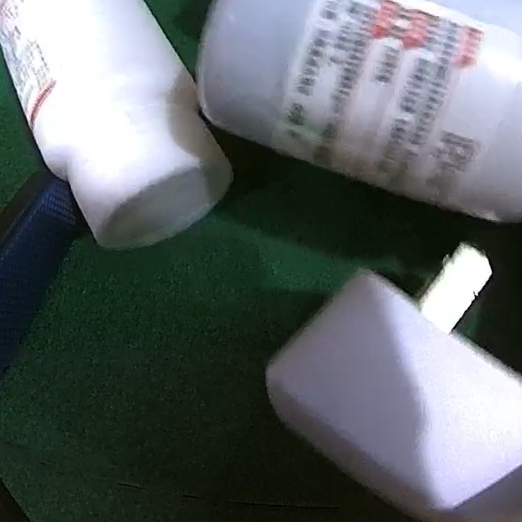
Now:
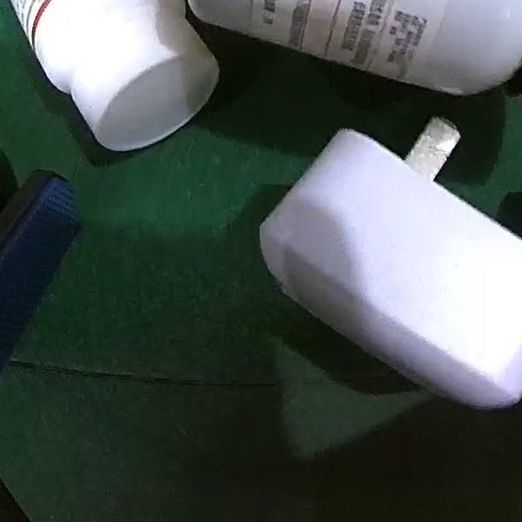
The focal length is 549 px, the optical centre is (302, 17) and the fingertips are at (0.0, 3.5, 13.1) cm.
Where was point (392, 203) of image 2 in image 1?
[407, 356]
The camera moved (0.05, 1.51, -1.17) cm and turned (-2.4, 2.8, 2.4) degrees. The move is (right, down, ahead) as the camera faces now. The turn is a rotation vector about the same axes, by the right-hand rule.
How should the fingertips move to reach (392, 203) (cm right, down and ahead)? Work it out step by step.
Match in image 1: (407, 356)
Lens distortion: too large to triangulate
Depth ≈ 7.4 cm
Right of the camera = (x - centre x) * depth / focal length = (392 - 302) * 7.4 / 549 = 1.2 cm
Down from the camera = (y - centre y) * depth / focal length = (203 - 17) * 7.4 / 549 = 2.5 cm
From the fingertips = (right, down, depth) - fingertips = (1.2, 2.5, 7.4) - (0.0, 3.5, 13.1) = (1.2, -1.0, -5.7) cm
Between the fingers? no
